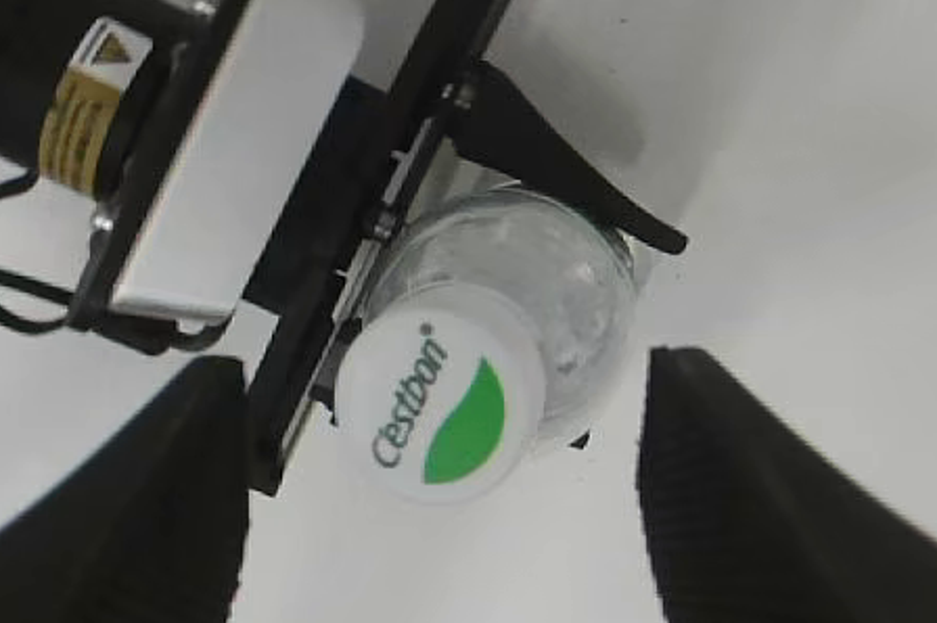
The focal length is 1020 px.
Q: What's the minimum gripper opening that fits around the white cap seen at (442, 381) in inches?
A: 1 inch
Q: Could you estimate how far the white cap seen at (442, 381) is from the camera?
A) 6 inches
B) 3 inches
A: A
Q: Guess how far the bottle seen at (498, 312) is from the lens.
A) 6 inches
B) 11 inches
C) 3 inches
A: A
